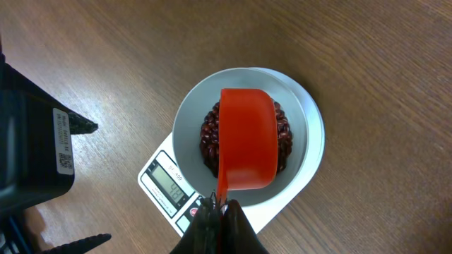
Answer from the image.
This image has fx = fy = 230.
**Can u tell how long the scoop is
No need to be exact. Tell me briefly.**
I'd guess 2 inches.

**Does the scoop surpass 0.5 inches in width? (yes/no)**
yes

**Give me the range from the camera to the bowl. No need to be exact. Tell me briefly.**
I'd estimate 8 inches.

**How far off is the scoop from whoever took this picture? No need to be exact. Tell me briefly.**
Roughly 5 inches.

